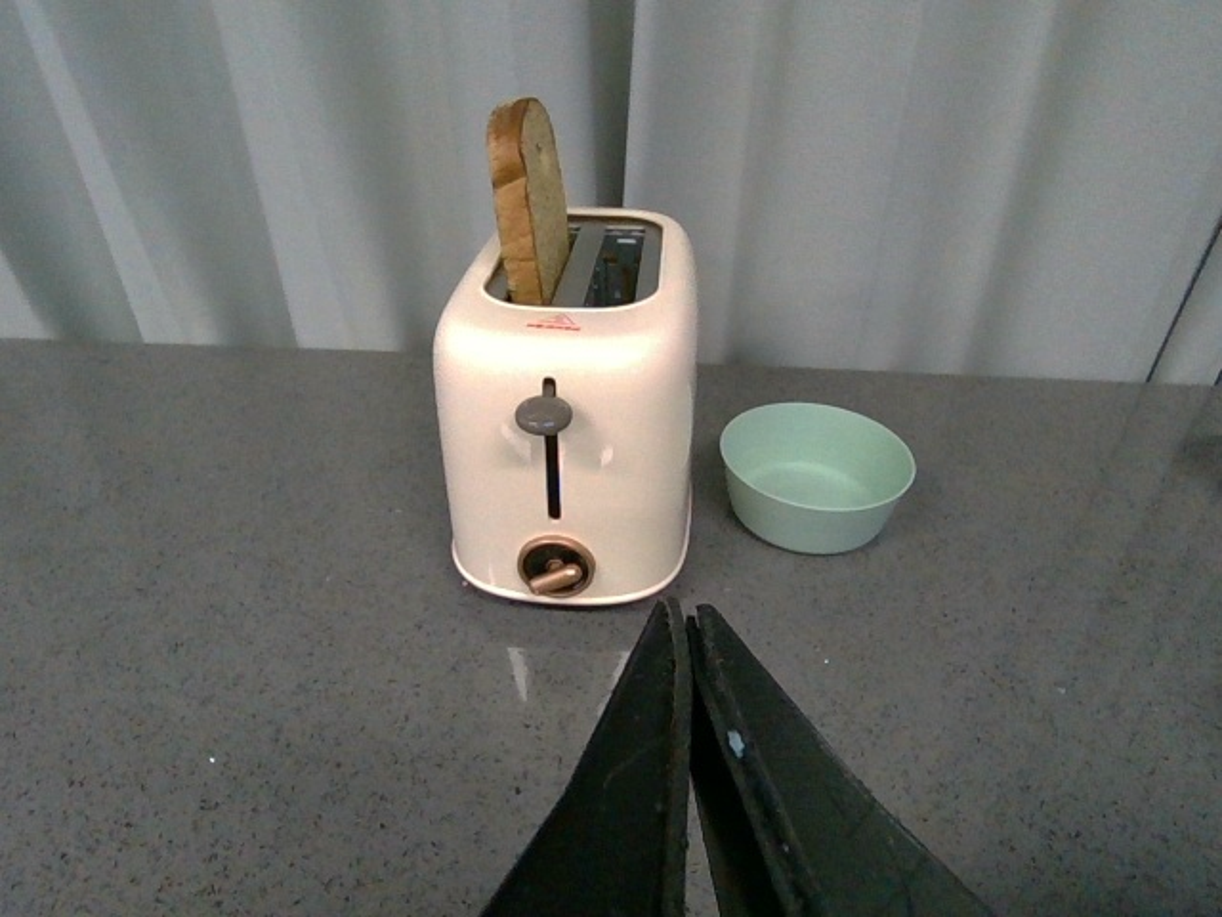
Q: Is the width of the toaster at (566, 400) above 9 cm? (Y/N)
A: Y
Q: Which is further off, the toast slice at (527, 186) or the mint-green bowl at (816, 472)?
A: mint-green bowl
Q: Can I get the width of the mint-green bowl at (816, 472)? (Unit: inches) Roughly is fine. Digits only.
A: 4
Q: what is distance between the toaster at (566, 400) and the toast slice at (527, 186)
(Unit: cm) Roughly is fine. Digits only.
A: 12
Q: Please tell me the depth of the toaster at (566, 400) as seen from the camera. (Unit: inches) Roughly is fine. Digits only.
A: 13
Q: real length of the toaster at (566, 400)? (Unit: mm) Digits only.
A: 184
